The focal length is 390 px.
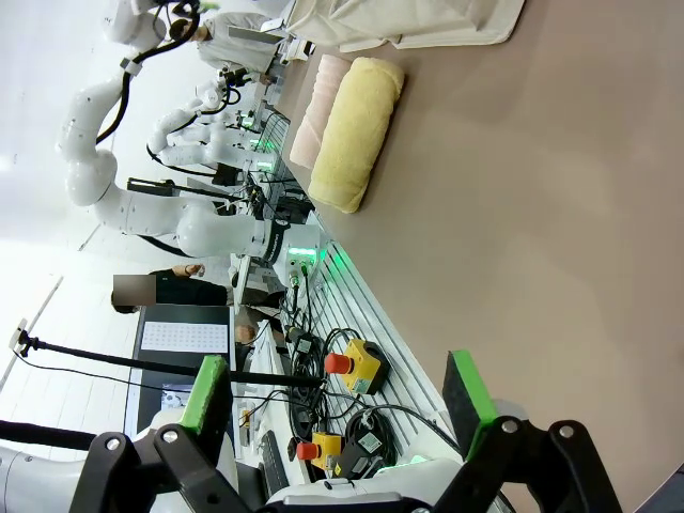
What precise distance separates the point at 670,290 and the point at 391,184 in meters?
0.361

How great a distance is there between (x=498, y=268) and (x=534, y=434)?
0.218 m

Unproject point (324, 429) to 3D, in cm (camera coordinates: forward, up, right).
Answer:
(86.8, -39.5, -4.4)

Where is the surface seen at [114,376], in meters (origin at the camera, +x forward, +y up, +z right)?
(2.841, -0.973, -1.968)

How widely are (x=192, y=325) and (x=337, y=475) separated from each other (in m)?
0.876

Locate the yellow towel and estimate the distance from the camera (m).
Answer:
(358, 133), 0.488 m

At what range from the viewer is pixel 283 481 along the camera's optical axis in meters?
0.951

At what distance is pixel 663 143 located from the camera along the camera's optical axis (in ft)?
0.553

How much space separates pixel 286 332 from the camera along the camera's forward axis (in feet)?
3.787

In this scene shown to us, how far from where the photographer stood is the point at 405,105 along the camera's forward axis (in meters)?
0.482

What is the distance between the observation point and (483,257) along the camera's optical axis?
0.311m

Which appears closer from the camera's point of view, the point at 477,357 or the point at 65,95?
the point at 477,357

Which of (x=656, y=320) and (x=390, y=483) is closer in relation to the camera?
(x=656, y=320)

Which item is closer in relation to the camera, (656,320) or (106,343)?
(656,320)

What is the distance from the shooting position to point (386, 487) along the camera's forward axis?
1.297 feet

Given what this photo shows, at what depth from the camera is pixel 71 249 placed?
423.3cm

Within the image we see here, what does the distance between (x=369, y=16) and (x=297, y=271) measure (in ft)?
2.529

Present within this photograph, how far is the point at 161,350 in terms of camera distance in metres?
1.210
